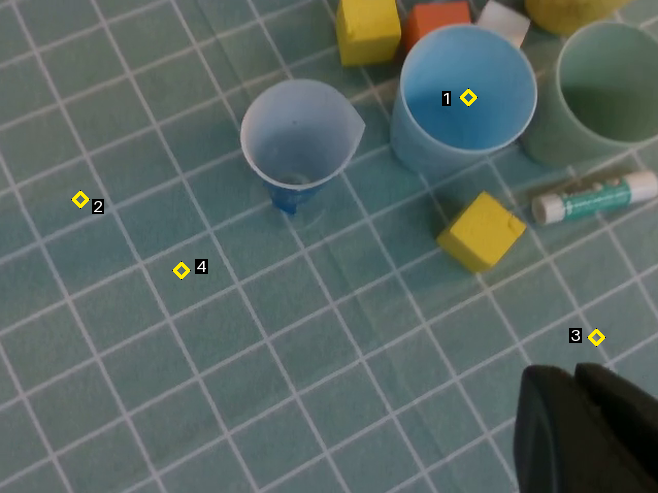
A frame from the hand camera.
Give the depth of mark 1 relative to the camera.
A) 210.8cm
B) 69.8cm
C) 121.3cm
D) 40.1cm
D
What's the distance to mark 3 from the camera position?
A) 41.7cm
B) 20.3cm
A
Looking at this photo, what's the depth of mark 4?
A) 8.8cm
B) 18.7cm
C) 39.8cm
C
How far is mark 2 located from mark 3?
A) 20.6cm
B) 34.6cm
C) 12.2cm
B
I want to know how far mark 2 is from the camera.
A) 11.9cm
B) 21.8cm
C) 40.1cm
C
